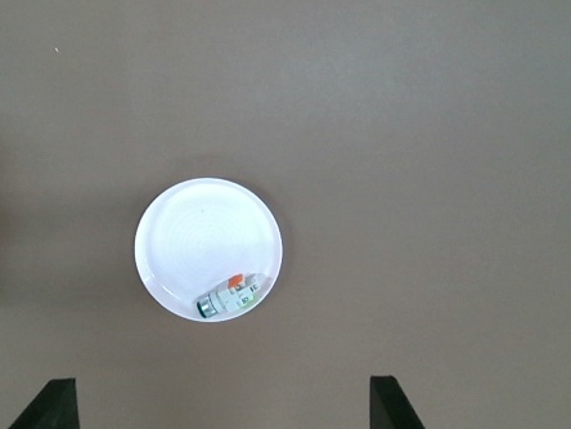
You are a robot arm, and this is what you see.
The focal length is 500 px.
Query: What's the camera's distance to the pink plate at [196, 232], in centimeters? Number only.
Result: 62.8
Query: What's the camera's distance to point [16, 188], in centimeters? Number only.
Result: 60.7
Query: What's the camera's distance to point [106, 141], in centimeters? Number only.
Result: 60.4
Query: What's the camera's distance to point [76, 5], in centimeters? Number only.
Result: 57.4
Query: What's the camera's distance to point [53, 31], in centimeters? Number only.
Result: 57.7
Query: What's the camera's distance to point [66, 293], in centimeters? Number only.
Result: 63.4
